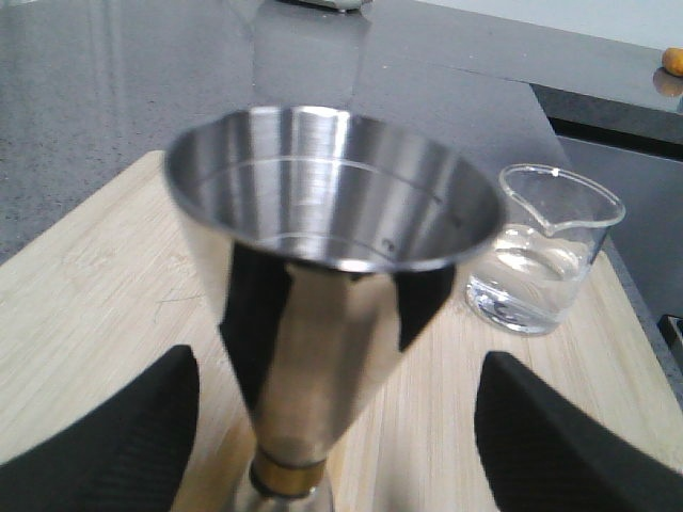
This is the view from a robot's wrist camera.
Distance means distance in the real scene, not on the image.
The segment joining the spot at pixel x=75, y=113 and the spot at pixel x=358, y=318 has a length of 396 mm.
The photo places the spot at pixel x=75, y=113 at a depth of 394 mm.
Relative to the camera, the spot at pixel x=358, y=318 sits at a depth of 67 mm.
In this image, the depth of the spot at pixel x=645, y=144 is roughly 726 mm.
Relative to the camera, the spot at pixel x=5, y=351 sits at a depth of 180 mm.
